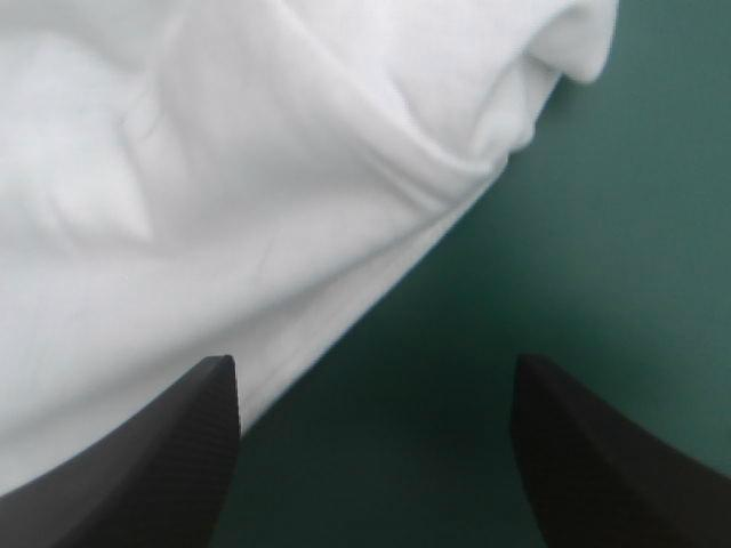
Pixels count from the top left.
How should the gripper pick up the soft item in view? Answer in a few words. Pinch a raised fold or edge gently.
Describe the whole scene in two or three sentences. A piece of white cloth with soft folds lies across the upper left of the view, on a plain dark green surface. Two dark gripper fingers reach in from the bottom edge, spread apart with nothing between them. The picture is slightly blurry.
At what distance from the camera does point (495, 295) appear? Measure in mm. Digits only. 144
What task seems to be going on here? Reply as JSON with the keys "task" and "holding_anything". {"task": "handling a piece of white cloth, perhaps to fold or move it", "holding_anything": false}
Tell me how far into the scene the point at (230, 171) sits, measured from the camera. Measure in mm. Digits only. 134
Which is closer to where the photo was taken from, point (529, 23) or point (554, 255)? point (529, 23)
